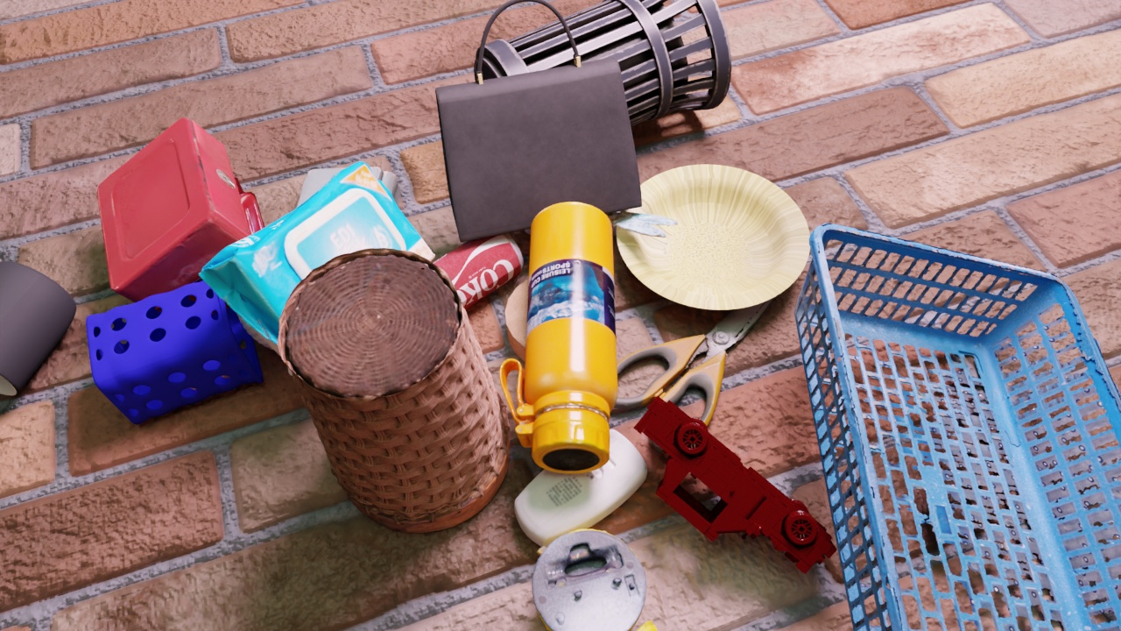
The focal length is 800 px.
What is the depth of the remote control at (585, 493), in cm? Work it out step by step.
Opposite edges: (520, 527), (640, 454)
Actual size across the view ≈ 11.4 cm
Size in the image = √((640 − 520)² + (527 − 454)²) = 140 px
Distance from the camera = focal length × actual size / size in the image = 800 × 11.4 / 140 = 65.1 cm
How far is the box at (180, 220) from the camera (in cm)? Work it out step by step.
Opposite edges: (107, 267), (231, 165)
Actual size across the view ≈ 15.2 cm
Size in the image = √((231 − 107)² + (267 − 165)²) = 161 px
Distance from the camera = focal length × actual size / size in the image = 800 × 15.2 / 161 = 75.5 cm
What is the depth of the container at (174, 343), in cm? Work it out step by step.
Opposite edges: (92, 377), (243, 327)
Actual size across the view ≈ 14.0 cm
Size in the image = √((243 − 92)² + (377 − 327)²) = 159 px
Distance from the camera = focal length × actual size / size in the image = 800 × 14.0 / 159 = 70.4 cm
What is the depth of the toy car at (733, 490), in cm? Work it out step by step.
Opposite edges: (635, 424), (811, 566)
Actual size across the view ≈ 17.6 cm
Size in the image = √((811 − 635)² + (566 − 424)²) = 226 px
Distance from the camera = focal length × actual size / size in the image = 800 × 17.6 / 226 = 62.3 cm
